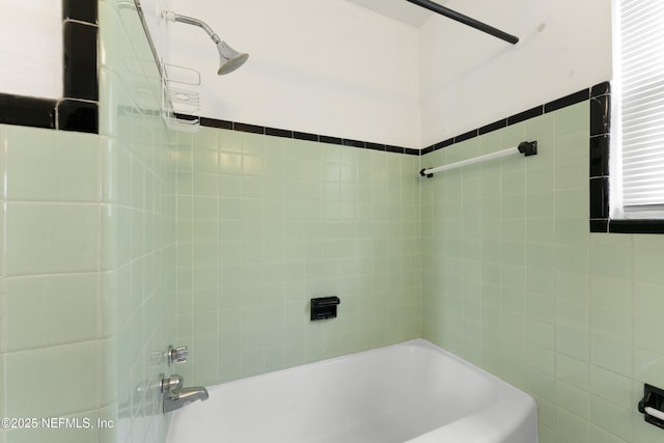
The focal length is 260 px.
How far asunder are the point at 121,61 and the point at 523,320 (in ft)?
5.39

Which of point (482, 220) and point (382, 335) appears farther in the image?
point (382, 335)

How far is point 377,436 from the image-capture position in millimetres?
1503

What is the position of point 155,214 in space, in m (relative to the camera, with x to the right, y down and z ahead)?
(-0.54, -0.02, 0.80)

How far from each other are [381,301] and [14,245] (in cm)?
161

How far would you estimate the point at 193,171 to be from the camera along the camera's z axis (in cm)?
127

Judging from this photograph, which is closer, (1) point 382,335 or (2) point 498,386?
(2) point 498,386

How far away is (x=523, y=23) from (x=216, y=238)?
1.78 metres

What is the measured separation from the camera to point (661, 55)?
0.85 meters

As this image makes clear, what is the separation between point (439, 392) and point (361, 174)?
4.39 ft

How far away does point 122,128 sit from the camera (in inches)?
19.3

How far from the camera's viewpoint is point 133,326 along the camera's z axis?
542mm

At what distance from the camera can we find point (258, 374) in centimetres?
140

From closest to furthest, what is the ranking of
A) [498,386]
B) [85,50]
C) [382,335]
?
1. [85,50]
2. [498,386]
3. [382,335]

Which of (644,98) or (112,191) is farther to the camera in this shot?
(644,98)

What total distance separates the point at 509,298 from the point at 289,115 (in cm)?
147

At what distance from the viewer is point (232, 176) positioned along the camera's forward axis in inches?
52.9

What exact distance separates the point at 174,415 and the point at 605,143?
2019mm

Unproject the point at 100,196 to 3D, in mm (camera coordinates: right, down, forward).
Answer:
(-379, -41, 430)

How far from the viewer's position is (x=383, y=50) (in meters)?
1.72

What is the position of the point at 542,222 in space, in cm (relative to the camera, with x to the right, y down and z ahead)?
(90, 0, 113)

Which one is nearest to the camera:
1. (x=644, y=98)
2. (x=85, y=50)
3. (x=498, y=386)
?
(x=85, y=50)

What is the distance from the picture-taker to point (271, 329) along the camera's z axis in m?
1.42
